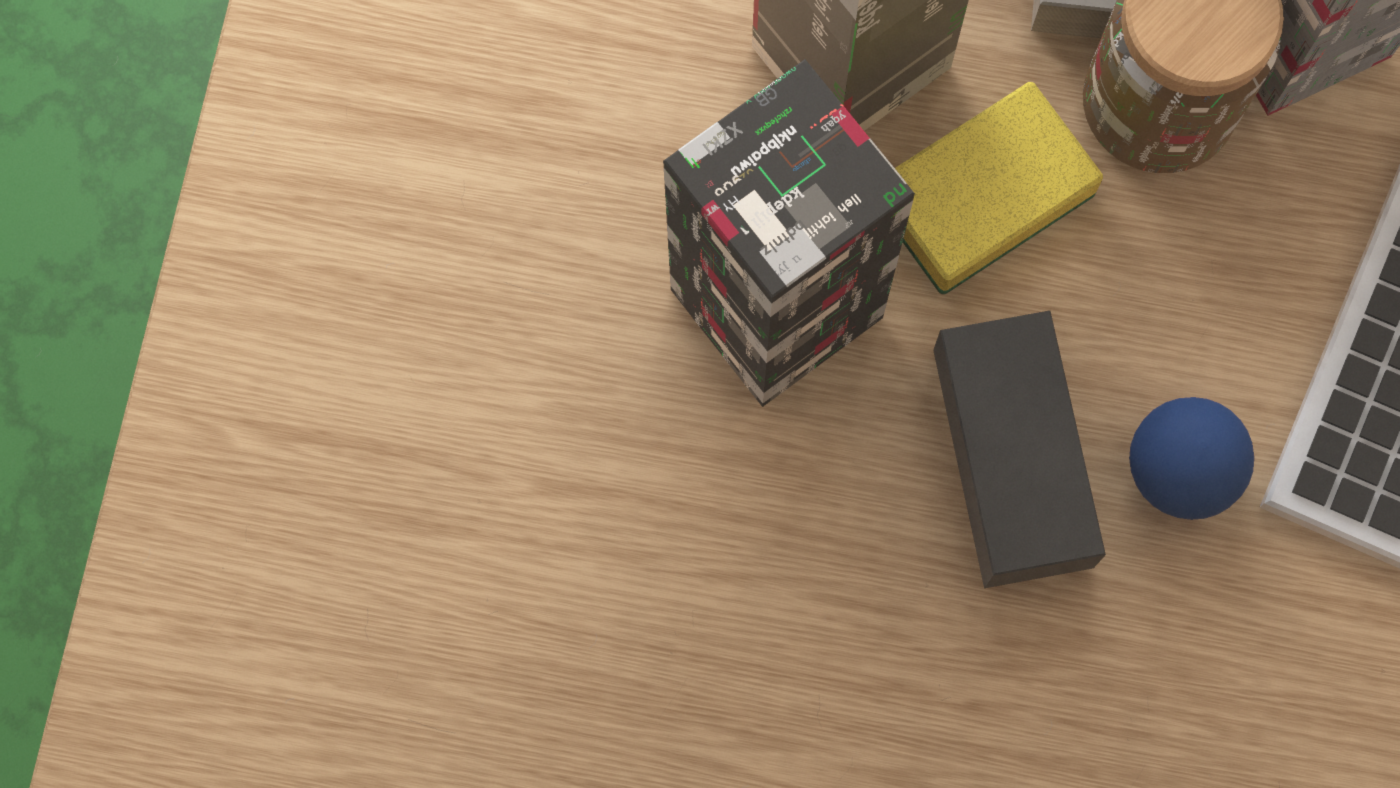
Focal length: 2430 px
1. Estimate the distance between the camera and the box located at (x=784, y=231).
About 980mm
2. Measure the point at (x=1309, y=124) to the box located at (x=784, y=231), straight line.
About 345mm
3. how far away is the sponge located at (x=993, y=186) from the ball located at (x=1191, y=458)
About 164mm
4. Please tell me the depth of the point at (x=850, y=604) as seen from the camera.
About 1136mm
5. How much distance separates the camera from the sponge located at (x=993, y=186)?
About 1156mm
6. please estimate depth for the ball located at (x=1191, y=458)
About 1095mm
